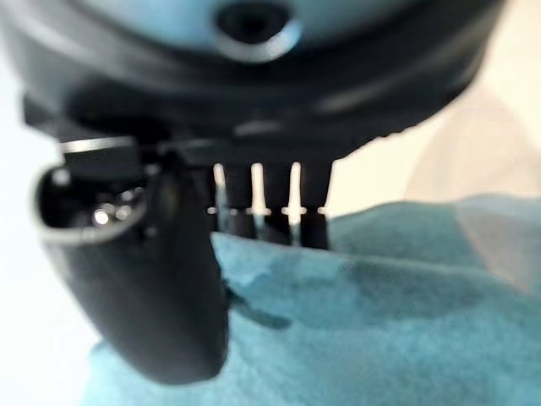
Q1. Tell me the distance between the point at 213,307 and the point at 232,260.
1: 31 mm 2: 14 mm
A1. 1

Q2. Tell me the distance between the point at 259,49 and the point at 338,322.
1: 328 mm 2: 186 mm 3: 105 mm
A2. 3

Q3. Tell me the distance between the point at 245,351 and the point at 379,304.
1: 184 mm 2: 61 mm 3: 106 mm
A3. 2

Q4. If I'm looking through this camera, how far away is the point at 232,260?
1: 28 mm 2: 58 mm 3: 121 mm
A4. 3

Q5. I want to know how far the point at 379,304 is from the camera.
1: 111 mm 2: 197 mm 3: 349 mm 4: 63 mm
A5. 1

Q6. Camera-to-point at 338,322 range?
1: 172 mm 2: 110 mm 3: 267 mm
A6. 2

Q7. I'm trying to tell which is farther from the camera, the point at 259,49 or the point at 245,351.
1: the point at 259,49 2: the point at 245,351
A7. 2

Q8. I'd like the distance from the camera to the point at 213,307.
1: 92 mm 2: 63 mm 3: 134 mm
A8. 1

